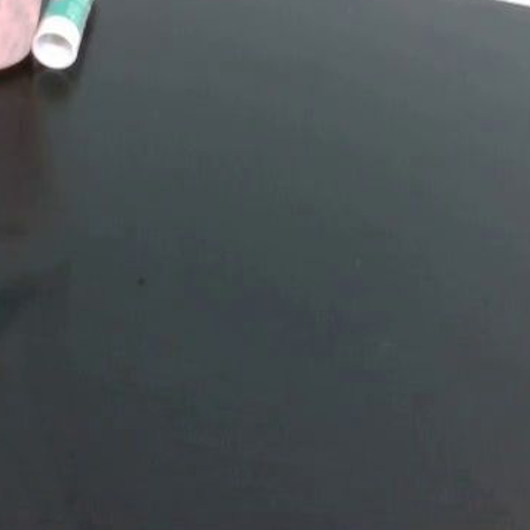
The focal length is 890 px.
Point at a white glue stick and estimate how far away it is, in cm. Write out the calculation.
Location: (61, 28)
Edges: (49, 5), (87, 18)
Span in the image = sqrt((87 - 49)^2 + (18 - 5)^2) = 40 px
Real span: about 1.9 cm
Depth = focal length * real span / span in the image = 890 * 1.9 / 40 = 42.3 cm
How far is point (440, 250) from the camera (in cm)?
38.2
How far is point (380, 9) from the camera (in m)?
0.56
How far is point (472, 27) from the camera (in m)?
0.57
